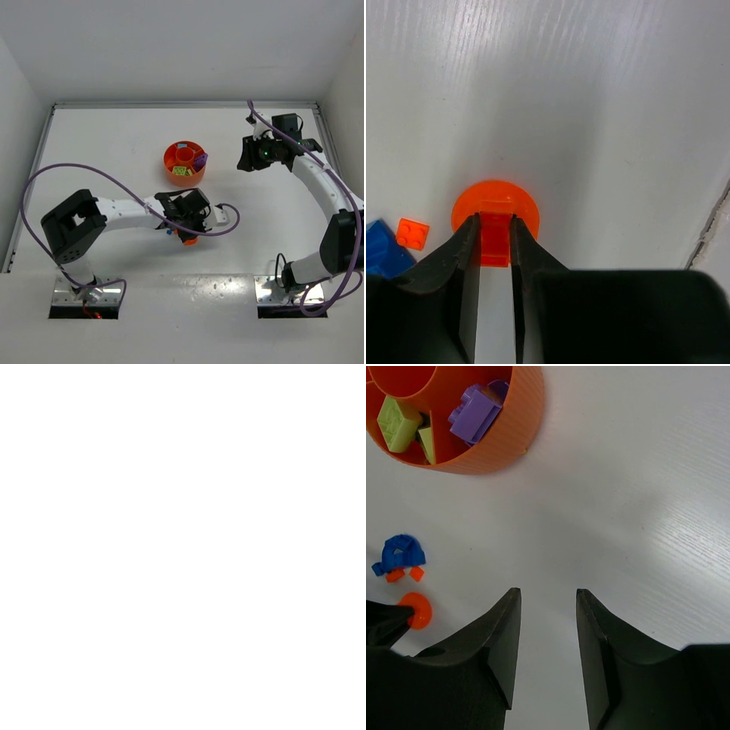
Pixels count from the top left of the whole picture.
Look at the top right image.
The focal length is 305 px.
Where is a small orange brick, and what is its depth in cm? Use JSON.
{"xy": [412, 233], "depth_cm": 16.8}
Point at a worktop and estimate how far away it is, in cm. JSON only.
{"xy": [584, 93], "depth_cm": 14.3}
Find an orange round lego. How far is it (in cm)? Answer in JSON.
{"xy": [495, 209], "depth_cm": 14.5}
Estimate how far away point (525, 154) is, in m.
0.154
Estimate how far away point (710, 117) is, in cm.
14.8
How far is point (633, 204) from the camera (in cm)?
16.5
